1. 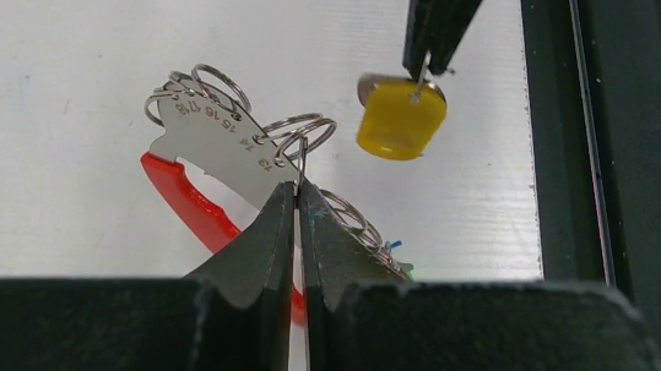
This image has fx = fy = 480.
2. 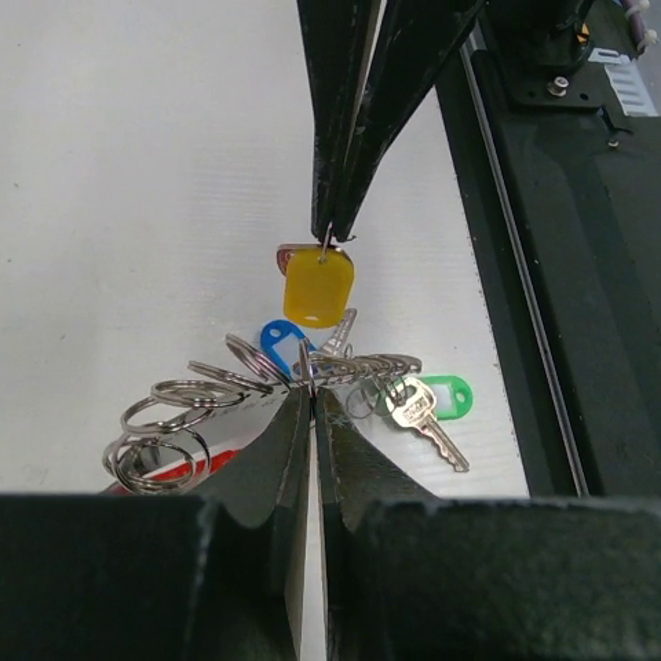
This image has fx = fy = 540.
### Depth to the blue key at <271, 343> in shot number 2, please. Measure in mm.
Its depth is about 275 millimetres.

